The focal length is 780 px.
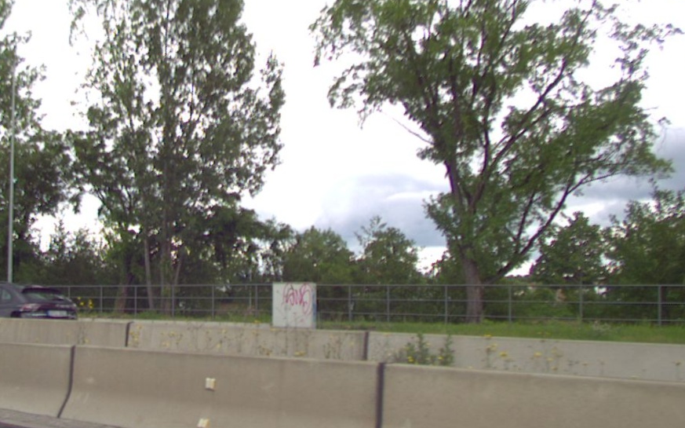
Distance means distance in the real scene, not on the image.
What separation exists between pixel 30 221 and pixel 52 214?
8.72 feet

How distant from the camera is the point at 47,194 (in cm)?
4112

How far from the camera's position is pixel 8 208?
38589 millimetres

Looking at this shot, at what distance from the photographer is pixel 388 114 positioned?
3055 cm

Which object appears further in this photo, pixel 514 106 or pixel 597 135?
pixel 514 106

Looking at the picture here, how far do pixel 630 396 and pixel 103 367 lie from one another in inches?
185

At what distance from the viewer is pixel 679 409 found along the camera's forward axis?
5.27 m

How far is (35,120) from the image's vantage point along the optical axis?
44.7 m

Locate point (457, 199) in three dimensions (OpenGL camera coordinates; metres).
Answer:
(3.99, 0.46, -30.27)

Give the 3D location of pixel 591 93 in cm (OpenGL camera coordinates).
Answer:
(944, 449, -3414)

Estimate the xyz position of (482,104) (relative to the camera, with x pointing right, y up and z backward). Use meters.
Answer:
(4.72, 3.66, -29.67)

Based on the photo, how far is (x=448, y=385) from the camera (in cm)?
592

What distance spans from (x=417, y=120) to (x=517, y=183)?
6.20 metres

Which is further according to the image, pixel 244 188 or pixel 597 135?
pixel 244 188

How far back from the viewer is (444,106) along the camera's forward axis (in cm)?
3293

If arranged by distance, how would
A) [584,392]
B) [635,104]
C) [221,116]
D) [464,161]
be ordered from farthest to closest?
1. [221,116]
2. [464,161]
3. [635,104]
4. [584,392]

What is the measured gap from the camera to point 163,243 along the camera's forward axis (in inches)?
1374

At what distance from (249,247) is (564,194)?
13.1m

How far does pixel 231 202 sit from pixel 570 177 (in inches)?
522

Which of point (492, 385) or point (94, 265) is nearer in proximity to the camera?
point (492, 385)

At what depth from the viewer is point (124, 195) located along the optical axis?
37769 mm

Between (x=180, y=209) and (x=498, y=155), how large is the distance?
1321cm

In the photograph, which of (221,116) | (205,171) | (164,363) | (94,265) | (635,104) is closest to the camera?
(164,363)
